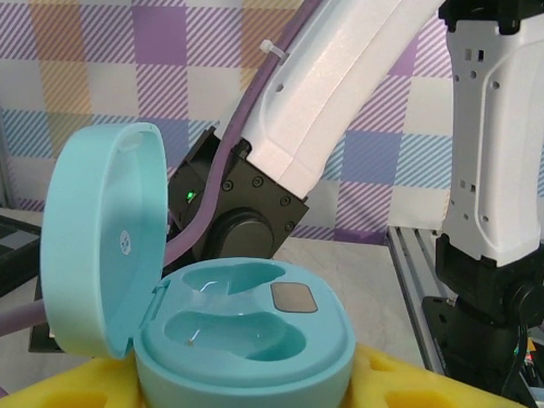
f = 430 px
Prompt: Which of point (467, 198) or point (356, 235) is the shorter distance from the camera?
Response: point (467, 198)

Prompt: Give me the depth of point (100, 9). (Unit: cm)
Response: 66.9cm

Prompt: In this photo, does point (185, 306) lie less than 3.3cm from the point the shot was taken from?
Response: no

Prompt: Identify the one closer to the camera: point (29, 28) or point (212, 221).
Response: point (212, 221)

Prompt: what's the real distance point (356, 235) to point (212, 221)
(Unit: cm)
Response: 56.6cm

Prompt: How far back from the lens is point (369, 55) in cm?
Response: 24.4cm

